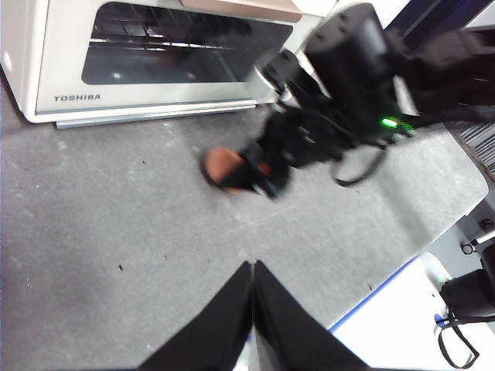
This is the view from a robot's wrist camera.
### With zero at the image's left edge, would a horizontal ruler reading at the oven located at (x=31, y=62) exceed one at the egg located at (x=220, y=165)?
no

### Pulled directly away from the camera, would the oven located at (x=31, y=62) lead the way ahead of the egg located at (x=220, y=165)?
no

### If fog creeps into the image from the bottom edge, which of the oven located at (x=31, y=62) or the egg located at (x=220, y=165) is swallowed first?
the egg

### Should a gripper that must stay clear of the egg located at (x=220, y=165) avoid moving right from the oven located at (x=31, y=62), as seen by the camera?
yes

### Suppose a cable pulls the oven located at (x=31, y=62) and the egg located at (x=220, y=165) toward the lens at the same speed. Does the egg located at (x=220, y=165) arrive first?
no

